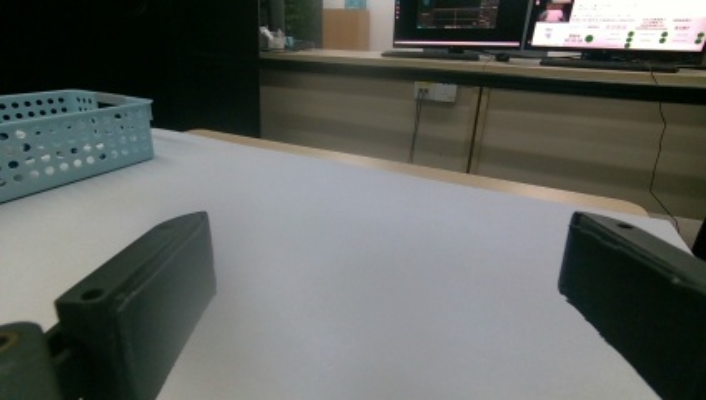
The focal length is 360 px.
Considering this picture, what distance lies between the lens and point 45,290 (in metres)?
0.260

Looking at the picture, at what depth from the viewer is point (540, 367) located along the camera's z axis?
20.8 cm

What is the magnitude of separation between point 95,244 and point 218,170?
191mm

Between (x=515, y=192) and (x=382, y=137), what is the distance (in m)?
1.148

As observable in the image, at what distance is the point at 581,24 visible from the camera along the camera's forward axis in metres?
1.423

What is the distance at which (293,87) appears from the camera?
1.698m

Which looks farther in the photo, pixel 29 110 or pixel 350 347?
pixel 29 110

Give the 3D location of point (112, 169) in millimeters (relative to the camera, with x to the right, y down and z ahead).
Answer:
(-320, -40, 479)

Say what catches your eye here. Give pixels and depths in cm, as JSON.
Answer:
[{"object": "basket", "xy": [67, 139], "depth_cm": 42.4}]

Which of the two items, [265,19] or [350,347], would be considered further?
[265,19]

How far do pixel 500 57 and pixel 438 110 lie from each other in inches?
14.30

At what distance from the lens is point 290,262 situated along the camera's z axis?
29.6cm

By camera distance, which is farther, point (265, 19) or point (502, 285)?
point (265, 19)

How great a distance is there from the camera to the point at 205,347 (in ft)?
0.712

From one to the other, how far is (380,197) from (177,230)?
0.344 metres

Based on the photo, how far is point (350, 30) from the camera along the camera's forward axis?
13.389ft

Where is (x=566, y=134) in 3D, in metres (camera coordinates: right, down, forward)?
(0.785, -0.238, 1.318)

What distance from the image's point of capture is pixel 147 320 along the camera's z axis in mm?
61
